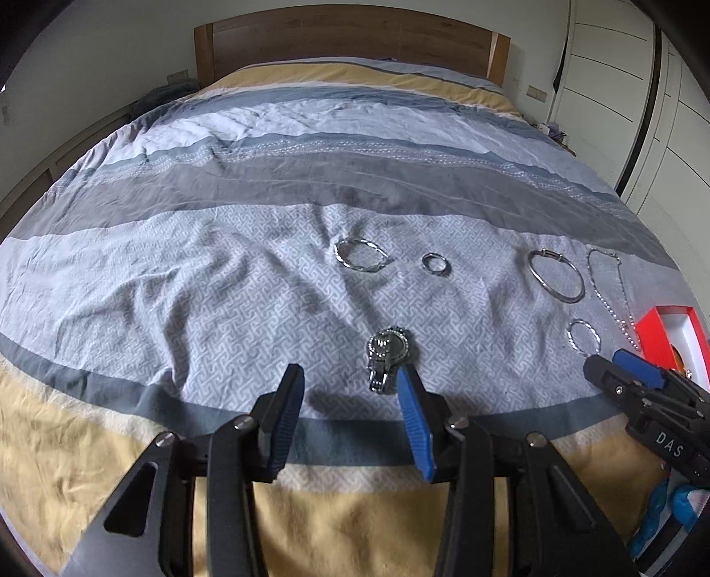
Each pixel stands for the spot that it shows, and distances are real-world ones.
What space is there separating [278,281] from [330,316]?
1.77 inches

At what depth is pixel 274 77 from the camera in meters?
0.874

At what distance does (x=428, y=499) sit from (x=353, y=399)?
0.065 metres

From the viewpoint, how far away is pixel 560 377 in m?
0.144

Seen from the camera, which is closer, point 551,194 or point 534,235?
point 534,235

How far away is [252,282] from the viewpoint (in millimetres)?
176

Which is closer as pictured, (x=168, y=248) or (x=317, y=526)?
(x=317, y=526)

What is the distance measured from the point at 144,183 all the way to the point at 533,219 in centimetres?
52.5

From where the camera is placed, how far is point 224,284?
0.568 ft

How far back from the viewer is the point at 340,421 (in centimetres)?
12.3

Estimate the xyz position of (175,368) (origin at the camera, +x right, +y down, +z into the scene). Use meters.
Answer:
(-0.106, 0.046, 0.131)

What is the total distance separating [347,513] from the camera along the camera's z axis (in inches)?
3.64

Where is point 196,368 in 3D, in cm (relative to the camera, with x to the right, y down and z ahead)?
(-9.1, 4.5, 13.3)

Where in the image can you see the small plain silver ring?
(435, 264)

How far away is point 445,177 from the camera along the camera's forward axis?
31.0cm

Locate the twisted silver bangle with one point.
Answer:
(361, 254)

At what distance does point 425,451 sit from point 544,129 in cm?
198.0

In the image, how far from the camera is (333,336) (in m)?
0.155

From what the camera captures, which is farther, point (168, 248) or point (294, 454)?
point (168, 248)

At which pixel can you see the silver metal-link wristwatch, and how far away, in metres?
(385, 361), 0.148 metres
